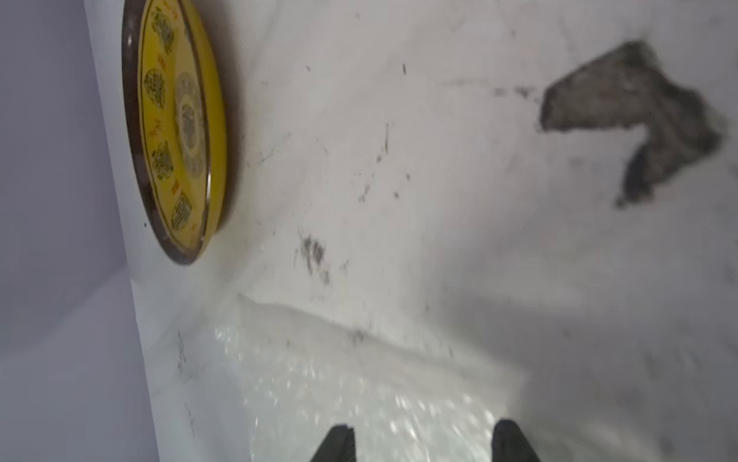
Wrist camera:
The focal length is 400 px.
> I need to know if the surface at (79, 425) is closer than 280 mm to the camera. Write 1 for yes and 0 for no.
0
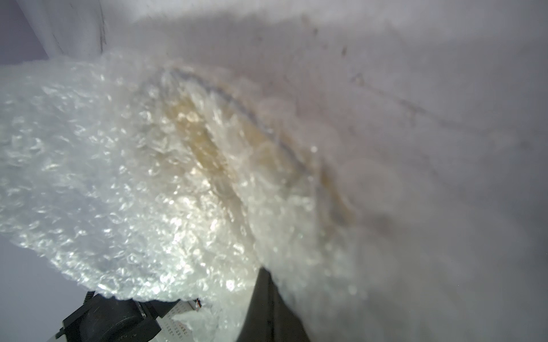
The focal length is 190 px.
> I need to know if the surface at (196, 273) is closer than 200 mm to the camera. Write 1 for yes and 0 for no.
1
